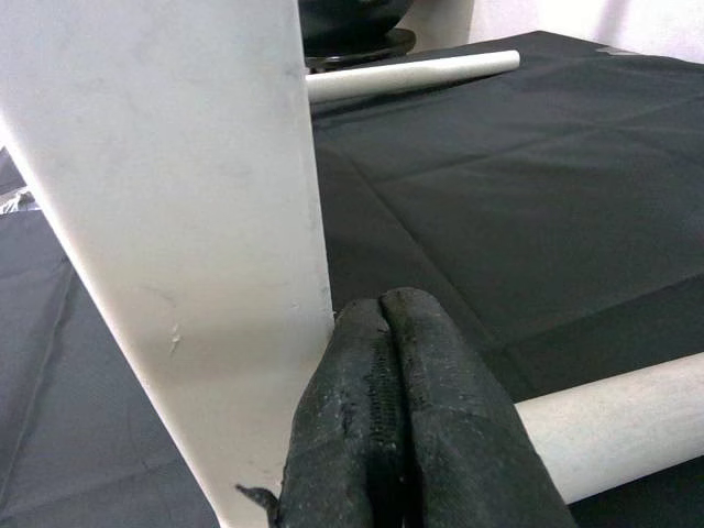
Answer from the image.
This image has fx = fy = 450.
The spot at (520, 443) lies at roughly 6 cm from the camera.
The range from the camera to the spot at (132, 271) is 7 cm.
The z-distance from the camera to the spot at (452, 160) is 43 cm.
